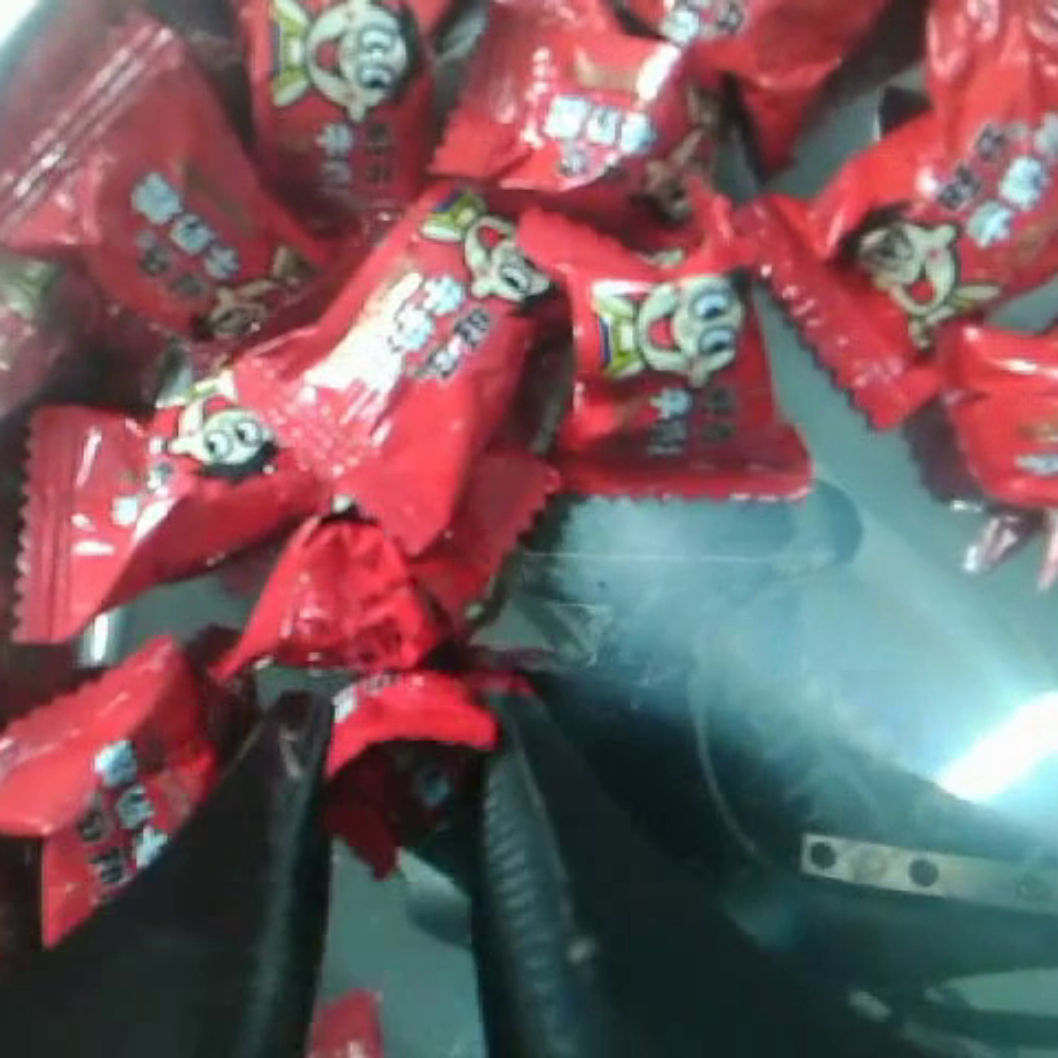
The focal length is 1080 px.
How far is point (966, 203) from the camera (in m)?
0.103
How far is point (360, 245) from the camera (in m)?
0.124
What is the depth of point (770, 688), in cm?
12.1
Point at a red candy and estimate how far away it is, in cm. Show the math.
Location: (137, 505)
Opposite edges: (92, 410), (177, 577)
Apparent size = √((177 - 92)² + (577 - 410)²) = 187 px
Physical size ≈ 2.3 cm
Depth = focal length · physical size / apparent size = 1080 · 2.3 / 187 = 13.3 cm
